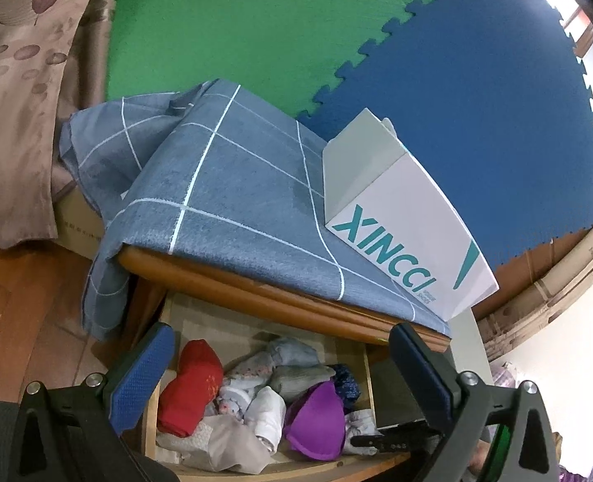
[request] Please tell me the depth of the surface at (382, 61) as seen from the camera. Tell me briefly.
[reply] I'd say 16 inches.
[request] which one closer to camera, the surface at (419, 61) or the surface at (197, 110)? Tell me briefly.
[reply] The surface at (197, 110) is closer to the camera.
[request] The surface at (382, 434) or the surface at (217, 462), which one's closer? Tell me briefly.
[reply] Should be the surface at (217, 462).
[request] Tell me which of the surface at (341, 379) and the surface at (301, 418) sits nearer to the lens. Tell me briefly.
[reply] Looks like the surface at (301, 418).
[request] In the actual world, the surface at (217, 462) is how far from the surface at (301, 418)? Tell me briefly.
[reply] Just about 5 inches.
